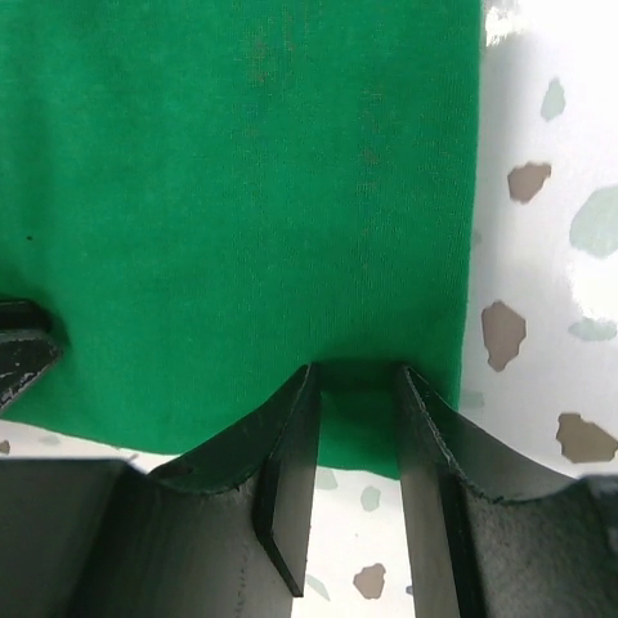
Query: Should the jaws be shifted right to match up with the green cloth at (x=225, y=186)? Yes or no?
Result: No
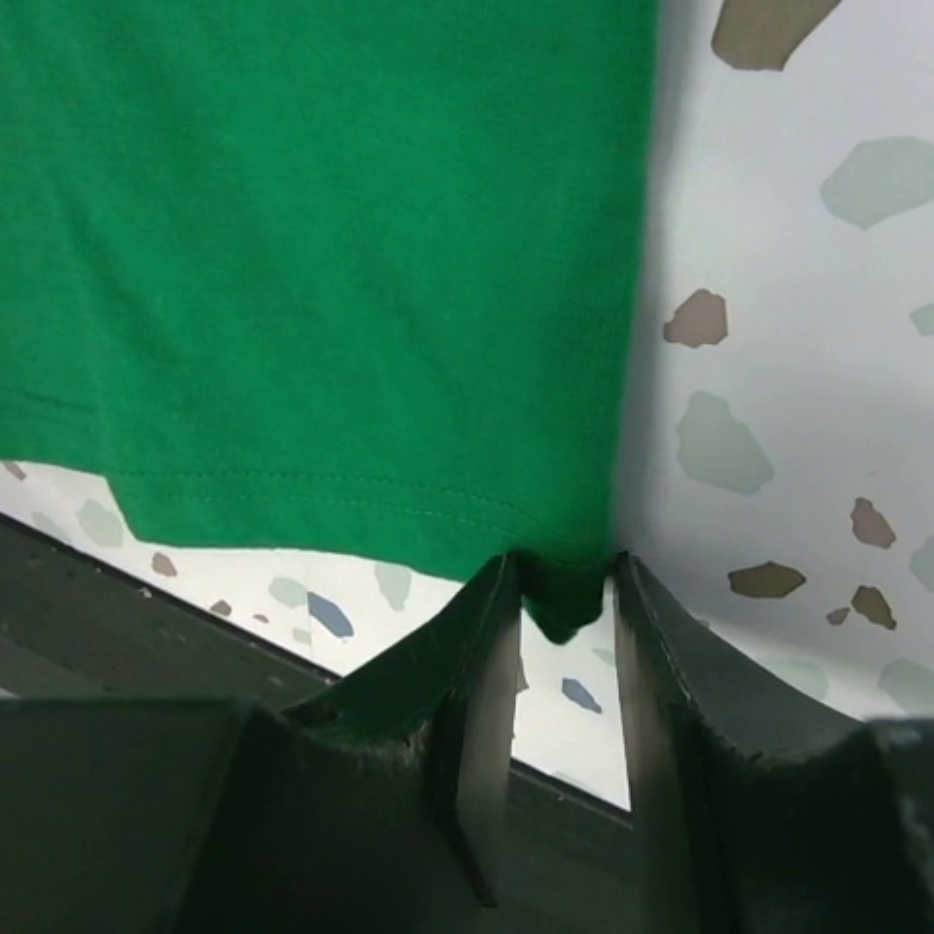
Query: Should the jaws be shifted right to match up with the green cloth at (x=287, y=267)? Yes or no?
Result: No
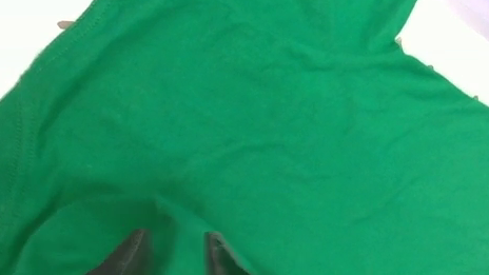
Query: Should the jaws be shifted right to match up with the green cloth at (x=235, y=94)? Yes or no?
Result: Yes
